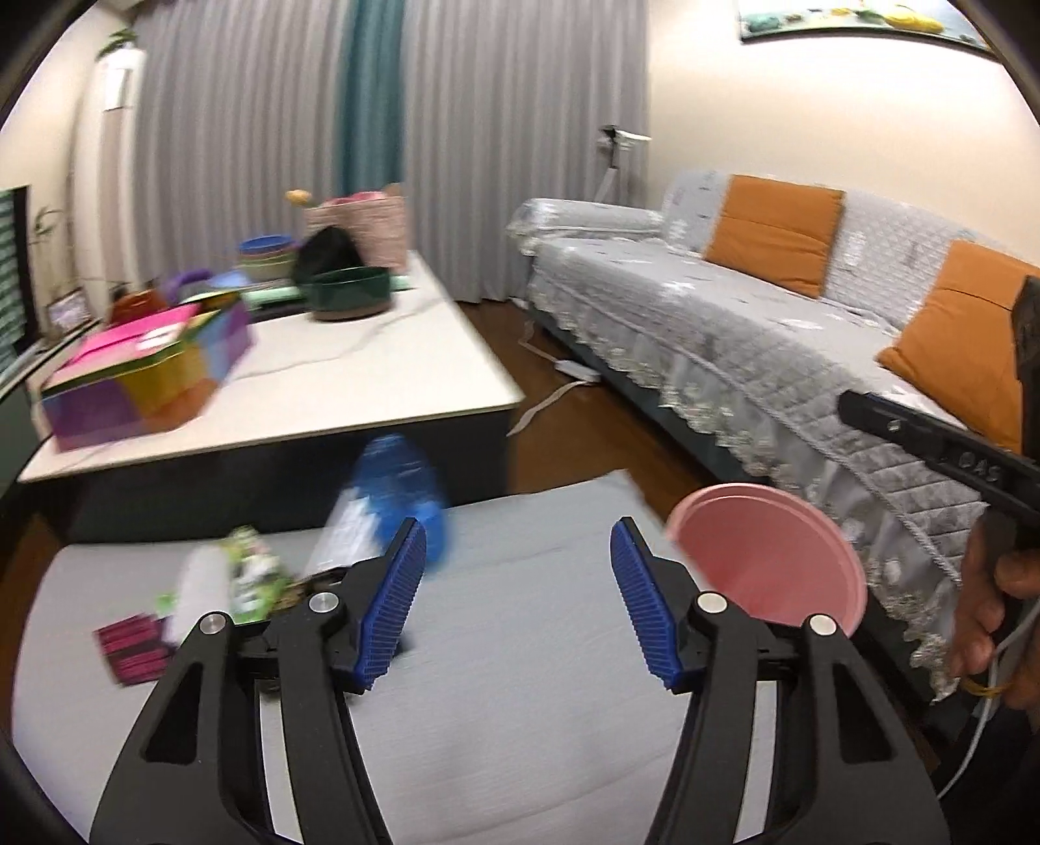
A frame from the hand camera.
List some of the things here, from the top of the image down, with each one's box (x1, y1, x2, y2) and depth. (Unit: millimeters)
- gray sofa: [509, 172, 996, 697], 639 mm
- orange pillow: [705, 176, 844, 298], 1003 mm
- pink woven basket: [304, 196, 408, 275], 696 mm
- blue bowl: [239, 235, 294, 256], 625 mm
- dark green bowl: [294, 266, 392, 320], 507 mm
- white power strip: [554, 359, 601, 384], 1340 mm
- blue plastic bottle: [352, 434, 445, 569], 294 mm
- pink plastic basin: [666, 484, 867, 635], 444 mm
- green snack package: [220, 526, 292, 624], 242 mm

